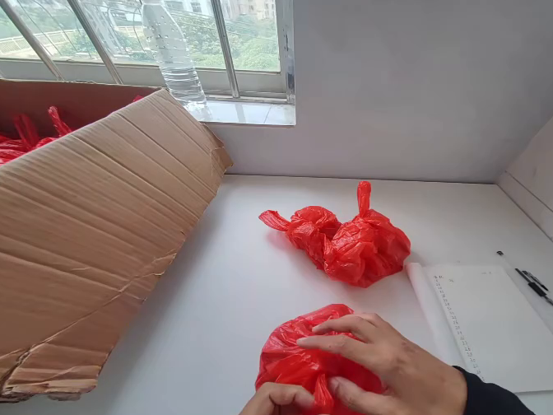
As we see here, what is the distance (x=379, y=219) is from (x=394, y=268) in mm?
106

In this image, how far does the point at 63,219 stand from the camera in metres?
0.300

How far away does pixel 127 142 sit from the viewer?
392 millimetres

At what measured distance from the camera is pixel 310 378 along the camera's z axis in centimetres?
22.1

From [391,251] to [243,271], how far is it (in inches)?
12.52

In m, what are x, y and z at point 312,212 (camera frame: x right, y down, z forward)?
(0.063, 0.012, 0.440)

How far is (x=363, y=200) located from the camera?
0.405 meters

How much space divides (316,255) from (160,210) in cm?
23.0

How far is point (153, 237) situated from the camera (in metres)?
0.365

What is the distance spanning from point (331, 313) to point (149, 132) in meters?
0.421

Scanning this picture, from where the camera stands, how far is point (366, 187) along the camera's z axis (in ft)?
1.326

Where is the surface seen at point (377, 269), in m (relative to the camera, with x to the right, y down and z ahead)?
(0.146, 0.120, 0.351)

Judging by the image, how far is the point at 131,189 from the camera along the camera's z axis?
366 millimetres

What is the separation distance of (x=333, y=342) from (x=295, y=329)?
3.40 inches

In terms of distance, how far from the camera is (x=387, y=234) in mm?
364

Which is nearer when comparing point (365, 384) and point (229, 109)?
point (365, 384)

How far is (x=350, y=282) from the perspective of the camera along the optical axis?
0.343m

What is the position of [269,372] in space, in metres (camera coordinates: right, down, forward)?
(-0.008, 0.234, 0.268)

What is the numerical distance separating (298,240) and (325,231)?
5.2 cm
